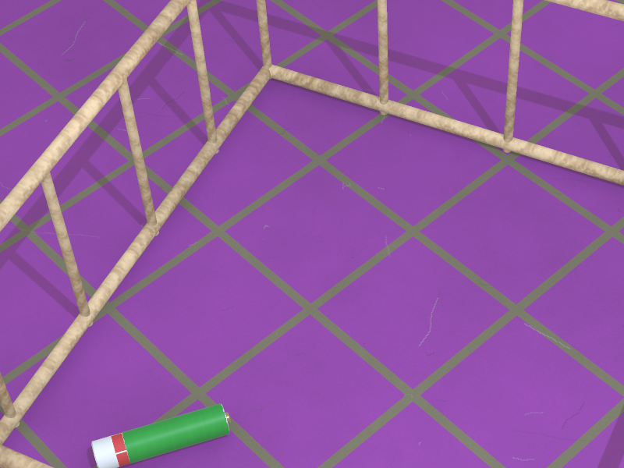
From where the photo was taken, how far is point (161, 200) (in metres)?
0.531

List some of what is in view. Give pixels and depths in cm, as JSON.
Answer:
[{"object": "battery", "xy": [161, 437], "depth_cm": 45.0}]

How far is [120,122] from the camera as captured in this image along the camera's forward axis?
56.0 cm

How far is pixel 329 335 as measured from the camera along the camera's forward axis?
48.5 centimetres

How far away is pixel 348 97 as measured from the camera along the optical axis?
0.555 metres

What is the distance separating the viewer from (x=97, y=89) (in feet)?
1.481

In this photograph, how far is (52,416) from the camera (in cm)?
46.9

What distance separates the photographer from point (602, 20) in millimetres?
584

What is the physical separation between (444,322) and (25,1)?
0.251 m

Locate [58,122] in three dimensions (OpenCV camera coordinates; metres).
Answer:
(-0.102, -0.045, 0.562)

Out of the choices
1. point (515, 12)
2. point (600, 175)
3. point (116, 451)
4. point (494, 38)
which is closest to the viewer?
point (116, 451)

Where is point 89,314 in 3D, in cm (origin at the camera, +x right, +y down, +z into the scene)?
(-7.8, 2.8, 49.0)

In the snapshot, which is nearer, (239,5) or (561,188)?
(561,188)

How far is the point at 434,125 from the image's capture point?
544mm

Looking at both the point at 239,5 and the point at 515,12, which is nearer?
the point at 515,12

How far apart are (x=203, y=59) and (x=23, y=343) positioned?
12.1 centimetres

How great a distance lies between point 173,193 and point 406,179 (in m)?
0.089
